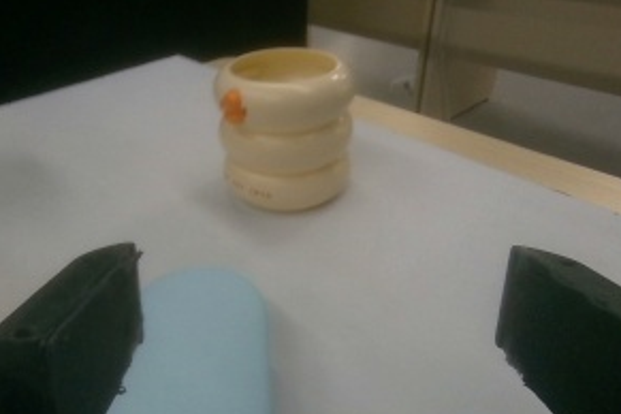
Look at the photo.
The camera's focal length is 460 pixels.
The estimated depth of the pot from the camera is 30.9 cm.
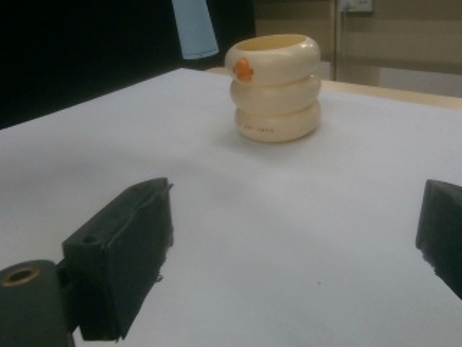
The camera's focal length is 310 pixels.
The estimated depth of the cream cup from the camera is 31.6 cm.
